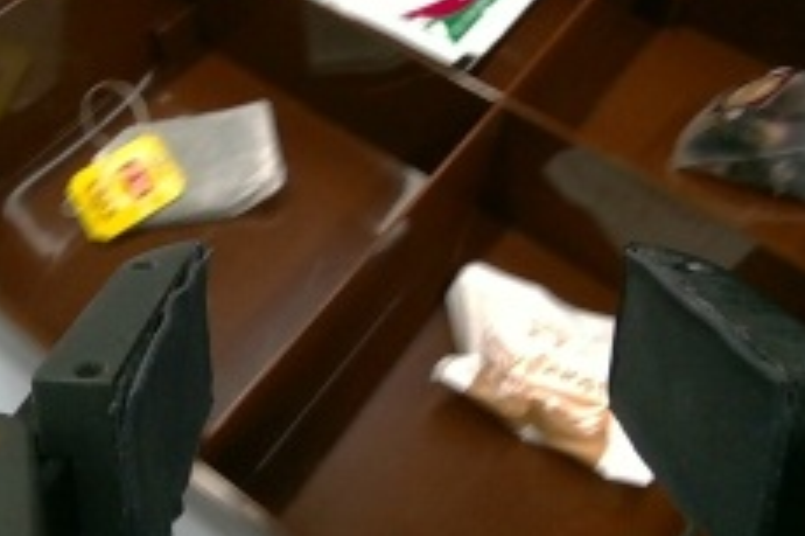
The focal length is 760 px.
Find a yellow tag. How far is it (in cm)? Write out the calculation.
Pixel: (127, 183)
Endpoints: (78, 214), (170, 157)
Span in the image = sqrt((170 - 78)^2 + (214 - 157)^2) = 108 px
Actual span ≈ 3.3 cm
Depth = focal length * actual span / span in the image = 760 * 3.3 / 108 = 23.2 cm
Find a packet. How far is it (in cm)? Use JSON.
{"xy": [530, 362], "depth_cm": 20.7}
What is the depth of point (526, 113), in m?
0.204
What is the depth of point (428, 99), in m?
0.225
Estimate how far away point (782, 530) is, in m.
0.069
